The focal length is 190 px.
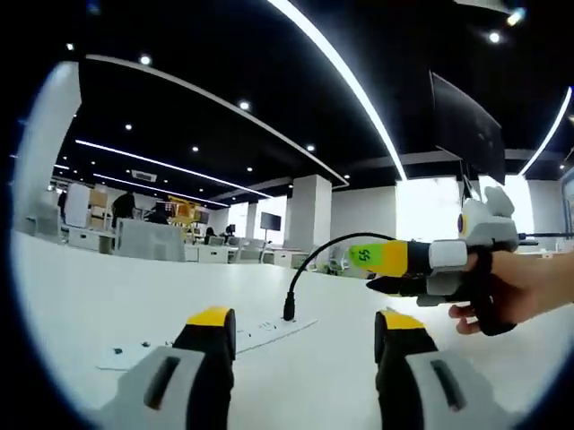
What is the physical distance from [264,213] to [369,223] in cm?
281.2

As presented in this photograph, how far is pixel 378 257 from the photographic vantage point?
0.495 ft

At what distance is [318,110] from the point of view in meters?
2.572

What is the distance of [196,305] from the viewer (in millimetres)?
249

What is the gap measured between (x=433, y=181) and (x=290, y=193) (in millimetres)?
4208

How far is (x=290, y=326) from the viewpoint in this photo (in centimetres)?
23.1

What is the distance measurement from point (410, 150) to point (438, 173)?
119.1 centimetres

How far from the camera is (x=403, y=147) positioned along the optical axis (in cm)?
315.1

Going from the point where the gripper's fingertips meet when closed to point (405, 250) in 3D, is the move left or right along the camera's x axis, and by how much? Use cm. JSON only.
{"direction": "right", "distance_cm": 9.3}

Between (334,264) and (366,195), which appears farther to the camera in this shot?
(366,195)

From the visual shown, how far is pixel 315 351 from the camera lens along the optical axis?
0.550 ft

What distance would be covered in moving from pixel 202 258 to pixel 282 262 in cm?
135.2

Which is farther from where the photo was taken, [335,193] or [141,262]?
[335,193]

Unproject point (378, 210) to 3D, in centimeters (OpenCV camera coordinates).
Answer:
(210.1, -28.8, 486.0)

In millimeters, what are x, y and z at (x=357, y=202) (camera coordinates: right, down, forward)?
(1617, -534, 5247)

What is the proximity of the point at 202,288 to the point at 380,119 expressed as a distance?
266.4 cm

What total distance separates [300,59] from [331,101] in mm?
863

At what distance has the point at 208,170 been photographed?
15.422ft

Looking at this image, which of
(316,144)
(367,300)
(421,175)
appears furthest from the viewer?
(421,175)

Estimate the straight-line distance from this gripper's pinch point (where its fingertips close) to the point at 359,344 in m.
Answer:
0.132

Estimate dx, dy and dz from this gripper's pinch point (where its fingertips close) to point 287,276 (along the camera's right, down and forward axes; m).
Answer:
(-0.047, 0.155, 0.550)

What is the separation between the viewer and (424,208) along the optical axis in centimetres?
390.3

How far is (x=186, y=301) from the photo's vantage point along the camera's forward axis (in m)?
0.255

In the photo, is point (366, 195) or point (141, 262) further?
point (366, 195)

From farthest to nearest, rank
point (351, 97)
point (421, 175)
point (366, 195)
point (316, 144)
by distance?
point (366, 195), point (421, 175), point (316, 144), point (351, 97)

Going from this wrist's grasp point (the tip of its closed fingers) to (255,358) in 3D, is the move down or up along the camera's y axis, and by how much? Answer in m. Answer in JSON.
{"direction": "down", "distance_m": 0.083}

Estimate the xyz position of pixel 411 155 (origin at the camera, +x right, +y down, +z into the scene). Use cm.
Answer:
(231.9, -137.4, 332.1)
